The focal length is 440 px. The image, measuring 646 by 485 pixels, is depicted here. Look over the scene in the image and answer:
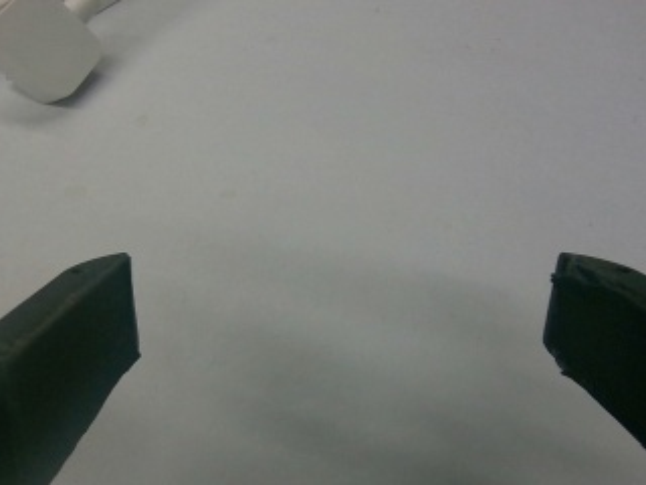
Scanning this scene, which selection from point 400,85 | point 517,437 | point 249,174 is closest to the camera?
point 517,437

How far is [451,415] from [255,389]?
55mm

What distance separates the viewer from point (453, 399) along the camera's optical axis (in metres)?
0.125

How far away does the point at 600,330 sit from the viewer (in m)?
0.080

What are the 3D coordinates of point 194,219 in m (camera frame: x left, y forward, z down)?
(0.046, 0.156, -0.008)

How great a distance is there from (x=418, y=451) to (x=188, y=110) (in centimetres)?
15.7

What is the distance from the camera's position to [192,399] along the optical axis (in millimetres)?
122

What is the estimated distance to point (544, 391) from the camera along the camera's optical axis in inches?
4.98

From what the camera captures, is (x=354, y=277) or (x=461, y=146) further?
(x=461, y=146)

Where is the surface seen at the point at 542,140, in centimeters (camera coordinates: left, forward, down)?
(-8.8, 18.1, -4.1)

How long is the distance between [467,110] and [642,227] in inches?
3.08

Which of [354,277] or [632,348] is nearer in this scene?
[632,348]

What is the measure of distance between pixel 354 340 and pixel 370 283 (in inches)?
0.79

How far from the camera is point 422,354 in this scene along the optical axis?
131 millimetres

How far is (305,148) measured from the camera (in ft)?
0.579

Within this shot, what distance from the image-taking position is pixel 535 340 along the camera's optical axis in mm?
135

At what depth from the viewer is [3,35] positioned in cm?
16.1

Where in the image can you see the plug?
(41, 49)
